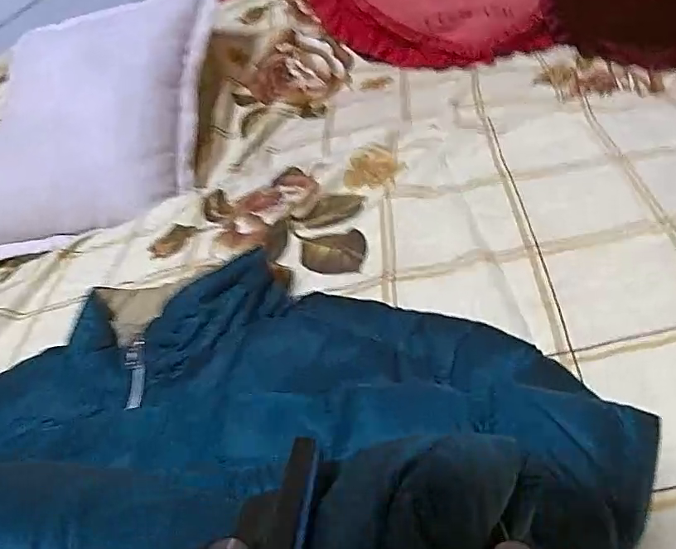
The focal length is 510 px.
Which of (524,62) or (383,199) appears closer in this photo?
(383,199)

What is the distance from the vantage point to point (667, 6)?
0.601m

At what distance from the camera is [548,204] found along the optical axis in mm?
371

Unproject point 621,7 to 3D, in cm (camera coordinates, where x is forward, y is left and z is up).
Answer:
(62.0, -42.8, 42.8)

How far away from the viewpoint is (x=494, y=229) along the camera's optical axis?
14.47 inches

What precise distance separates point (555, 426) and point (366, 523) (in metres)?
0.127

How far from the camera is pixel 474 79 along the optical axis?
663mm

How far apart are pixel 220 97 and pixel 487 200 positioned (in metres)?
0.503

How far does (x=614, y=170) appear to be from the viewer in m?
0.378

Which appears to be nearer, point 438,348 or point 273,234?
point 438,348

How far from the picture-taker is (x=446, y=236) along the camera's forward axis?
1.242 ft

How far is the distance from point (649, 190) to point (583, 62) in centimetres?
36.2

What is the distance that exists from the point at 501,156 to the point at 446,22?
39.8cm

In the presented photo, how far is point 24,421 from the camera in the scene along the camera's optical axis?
0.326 metres

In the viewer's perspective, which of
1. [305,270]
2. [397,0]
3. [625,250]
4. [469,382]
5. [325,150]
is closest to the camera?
[469,382]

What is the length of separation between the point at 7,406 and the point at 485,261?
39.6 centimetres

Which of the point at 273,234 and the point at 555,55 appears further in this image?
the point at 555,55

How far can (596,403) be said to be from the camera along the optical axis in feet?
0.596

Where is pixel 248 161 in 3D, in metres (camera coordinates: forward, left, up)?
(0.681, 0.123, 0.156)

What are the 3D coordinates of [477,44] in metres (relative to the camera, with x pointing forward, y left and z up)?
(0.706, -0.208, 0.359)

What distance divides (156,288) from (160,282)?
0.029 m

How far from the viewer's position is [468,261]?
35.3 centimetres

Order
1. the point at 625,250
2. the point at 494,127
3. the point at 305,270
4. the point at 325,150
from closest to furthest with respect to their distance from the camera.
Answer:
the point at 625,250
the point at 305,270
the point at 494,127
the point at 325,150
